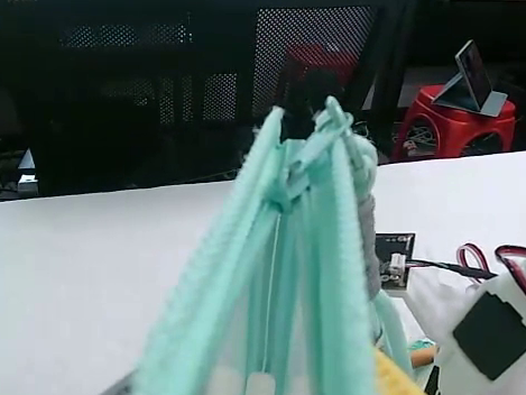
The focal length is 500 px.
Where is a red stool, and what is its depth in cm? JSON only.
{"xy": [454, 126], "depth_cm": 148.3}
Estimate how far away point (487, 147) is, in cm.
157.4
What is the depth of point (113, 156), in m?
0.693
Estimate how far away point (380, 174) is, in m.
0.568
